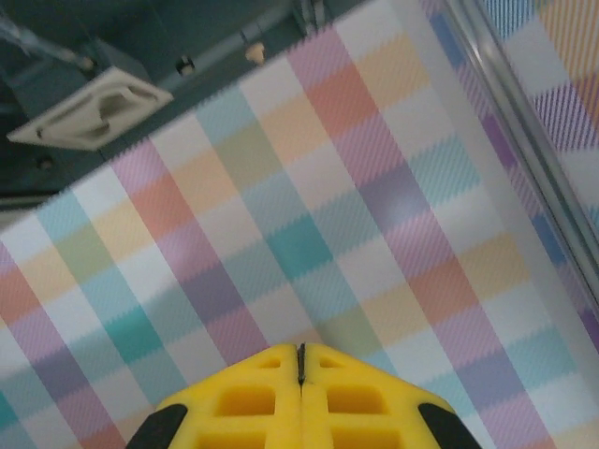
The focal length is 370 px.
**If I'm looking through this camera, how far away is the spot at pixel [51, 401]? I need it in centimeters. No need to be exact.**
70 cm.

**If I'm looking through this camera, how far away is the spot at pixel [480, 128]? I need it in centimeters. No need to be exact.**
56 cm.

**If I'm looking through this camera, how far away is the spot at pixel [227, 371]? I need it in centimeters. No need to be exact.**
8 cm.

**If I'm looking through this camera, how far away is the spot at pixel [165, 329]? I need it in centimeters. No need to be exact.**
66 cm.

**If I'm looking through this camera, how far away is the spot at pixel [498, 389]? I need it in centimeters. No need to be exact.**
61 cm.

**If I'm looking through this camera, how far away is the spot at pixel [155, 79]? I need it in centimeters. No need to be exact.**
323 cm.

